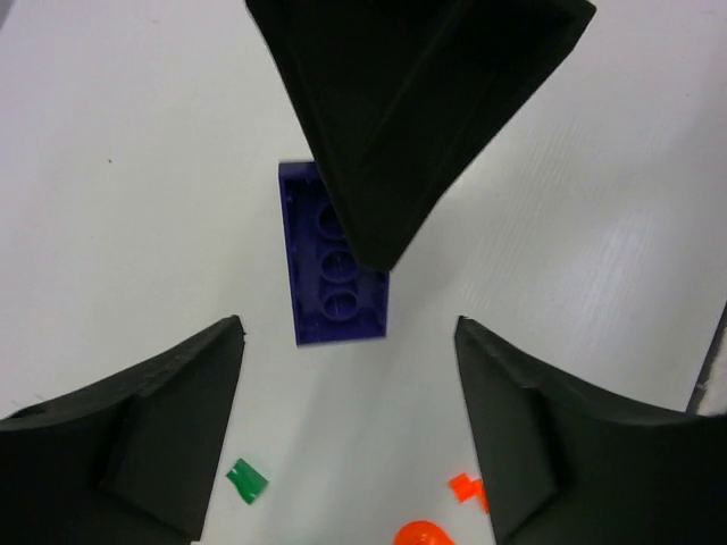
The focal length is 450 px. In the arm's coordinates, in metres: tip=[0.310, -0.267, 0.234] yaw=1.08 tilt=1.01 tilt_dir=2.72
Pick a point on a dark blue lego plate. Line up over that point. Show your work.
Dark blue lego plate: at (339, 298)
Going straight down, the gripper lands at: (348, 328)
Gap right in the image ≈ -0.002 m
Gap up in the image ≈ 0.010 m
Image right, in the arm's axes = (cos(yaw), sin(yaw)) = (cos(1.08), sin(1.08)) = (0.471, 0.882)
Image up, in the arm's axes = (-sin(yaw), cos(yaw)) = (-0.882, 0.471)
Move = gap right * image right + gap up * image up = -0.002 * (0.471, 0.882) + 0.010 * (-0.882, 0.471) = (-0.010, 0.003) m
Goal = tip + move = (0.310, -0.267) + (-0.010, 0.003) = (0.300, -0.264) m
Length of the move = sqrt((-0.010)^2 + 0.003^2) = 0.010 m
Already lined up (within 0.02 m)? 0.010 < 0.02, so yes
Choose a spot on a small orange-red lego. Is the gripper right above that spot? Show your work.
Small orange-red lego: at (462, 487)
Going straight down, the gripper lands at: (348, 328)
Gap right in the image ≈ 0.054 m
Gap up in the image ≈ -0.125 m
Image right, in the arm's axes = (cos(yaw), sin(yaw)) = (cos(1.08), sin(1.08)) = (0.471, 0.882)
Image up, in the arm's axes = (-sin(yaw), cos(yaw)) = (-0.882, 0.471)
Move = gap right * image right + gap up * image up = 0.054 * (0.471, 0.882) + (-0.125) * (-0.882, 0.471) = (0.136, -0.011) m
Goal = tip + move = (0.310, -0.267) + (0.136, -0.011) = (0.446, -0.278) m
Length of the move = sqrt(0.136^2 + (-0.011)^2) = 0.136 m
Lined up (within 0.02 m)? 0.136 >= 0.02, so no
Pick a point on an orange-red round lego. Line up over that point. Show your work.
Orange-red round lego: at (420, 528)
Going straight down, the gripper lands at: (348, 328)
Gap right in the image ≈ 0.020 m
Gap up in the image ≈ -0.158 m
Image right, in the arm's axes = (cos(yaw), sin(yaw)) = (cos(1.08), sin(1.08)) = (0.471, 0.882)
Image up, in the arm's axes = (-sin(yaw), cos(yaw)) = (-0.882, 0.471)
Move = gap right * image right + gap up * image up = 0.020 * (0.471, 0.882) + (-0.158) * (-0.882, 0.471) = (0.149, -0.057) m
Goal = tip + move = (0.310, -0.267) + (0.149, -0.057) = (0.459, -0.324) m
Length of the move = sqrt(0.149^2 + (-0.057)^2) = 0.160 m
Already lined up (within 0.02 m)? 0.160 >= 0.02, so no
